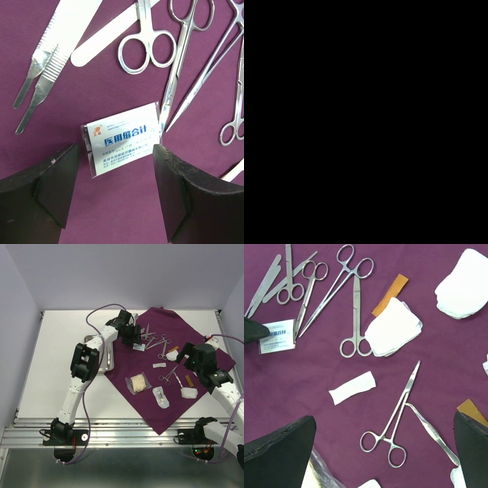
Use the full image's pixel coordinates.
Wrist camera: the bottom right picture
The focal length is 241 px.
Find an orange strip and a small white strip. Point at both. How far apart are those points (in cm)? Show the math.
Orange strip: at (391, 292), depth ≈ 32.7 cm
Small white strip: at (353, 388), depth ≈ 33.5 cm
Offset across the image ≈ 14.0 cm
Depth offset = 33.5 - 32.7 = 0.8 cm
Distance = sqrt(offset across the image^2 + depth offset^2) = sqrt(14.0^2 + 0.8^2) = 14.0 cm
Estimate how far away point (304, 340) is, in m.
0.368
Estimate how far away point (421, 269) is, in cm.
31.8
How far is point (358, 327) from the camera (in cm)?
33.9
